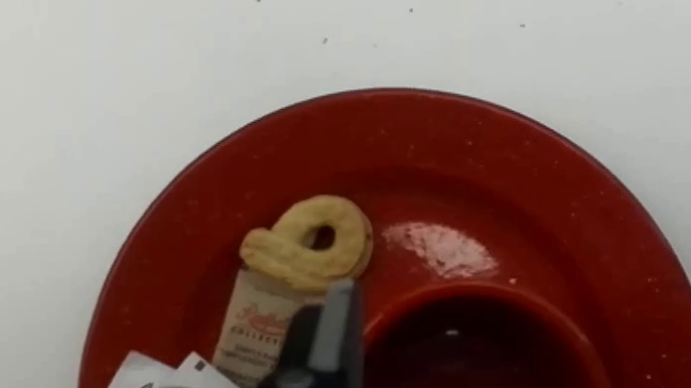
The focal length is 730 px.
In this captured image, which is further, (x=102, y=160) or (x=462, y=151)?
(x=102, y=160)

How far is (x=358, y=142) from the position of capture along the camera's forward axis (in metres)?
0.312

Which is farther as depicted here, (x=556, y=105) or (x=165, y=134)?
(x=165, y=134)

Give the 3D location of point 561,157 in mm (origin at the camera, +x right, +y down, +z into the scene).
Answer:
(89, -15, 294)

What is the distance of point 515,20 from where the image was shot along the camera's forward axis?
332 mm

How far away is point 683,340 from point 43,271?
27.7 cm

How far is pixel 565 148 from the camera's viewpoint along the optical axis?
29.3 centimetres

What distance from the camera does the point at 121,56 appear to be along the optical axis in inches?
13.89

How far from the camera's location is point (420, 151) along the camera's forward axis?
0.309 metres

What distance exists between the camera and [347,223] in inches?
12.00

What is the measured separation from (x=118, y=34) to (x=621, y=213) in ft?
0.789

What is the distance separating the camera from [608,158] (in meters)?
0.315

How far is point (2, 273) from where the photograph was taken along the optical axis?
0.342 meters

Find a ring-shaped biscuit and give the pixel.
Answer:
(346, 244)

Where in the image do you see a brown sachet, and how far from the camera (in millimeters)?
[255,330], 313 millimeters

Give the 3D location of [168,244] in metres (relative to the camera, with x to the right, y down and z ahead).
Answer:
(-0.073, 0.022, 0.313)

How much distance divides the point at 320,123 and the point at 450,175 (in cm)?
5.9

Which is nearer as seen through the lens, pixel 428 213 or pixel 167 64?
pixel 428 213

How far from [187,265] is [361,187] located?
80 millimetres
